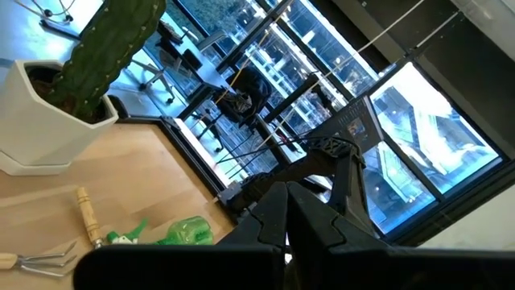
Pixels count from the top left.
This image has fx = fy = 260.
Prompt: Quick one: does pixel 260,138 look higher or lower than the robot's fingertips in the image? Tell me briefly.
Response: Pixel 260,138 is higher in the image.

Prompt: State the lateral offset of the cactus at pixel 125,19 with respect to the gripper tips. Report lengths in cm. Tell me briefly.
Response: About 19.1 centimetres to the left, I think.

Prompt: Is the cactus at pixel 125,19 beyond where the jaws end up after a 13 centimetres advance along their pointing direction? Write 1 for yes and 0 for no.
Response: 1

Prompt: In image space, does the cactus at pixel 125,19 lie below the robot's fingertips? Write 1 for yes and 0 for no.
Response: 0.

